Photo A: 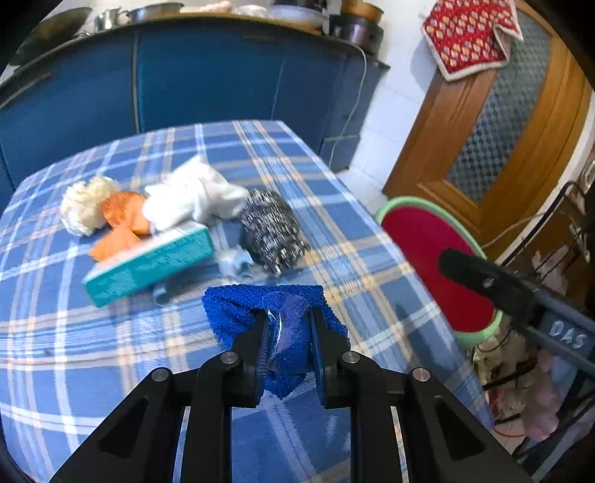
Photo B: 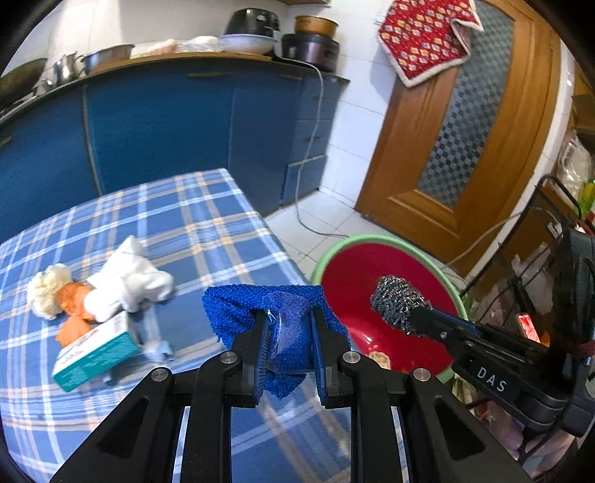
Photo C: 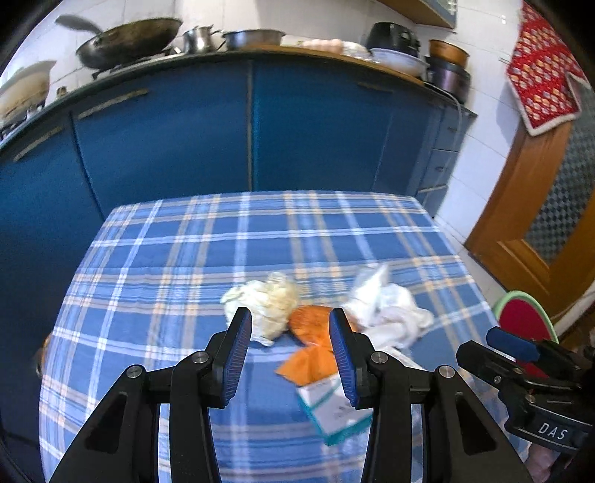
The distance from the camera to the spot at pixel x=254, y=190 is 56.5 cm.
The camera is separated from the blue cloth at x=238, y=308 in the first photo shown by 11.7 cm.
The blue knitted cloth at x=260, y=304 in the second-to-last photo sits 11.2 cm from the camera.
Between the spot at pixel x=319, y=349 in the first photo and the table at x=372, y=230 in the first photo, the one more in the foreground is the spot at pixel x=319, y=349 in the first photo.
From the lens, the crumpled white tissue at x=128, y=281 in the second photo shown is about 15.8 cm away.
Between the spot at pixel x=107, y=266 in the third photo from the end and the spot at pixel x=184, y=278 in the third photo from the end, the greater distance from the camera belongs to the spot at pixel x=184, y=278 in the third photo from the end.
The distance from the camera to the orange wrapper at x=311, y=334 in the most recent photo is 17.6 cm.
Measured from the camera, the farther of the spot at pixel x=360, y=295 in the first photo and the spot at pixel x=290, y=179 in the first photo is the spot at pixel x=290, y=179 in the first photo.
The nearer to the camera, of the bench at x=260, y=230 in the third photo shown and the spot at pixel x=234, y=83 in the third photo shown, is the bench at x=260, y=230 in the third photo shown.
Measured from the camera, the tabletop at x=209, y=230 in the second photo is 27.2 cm away.
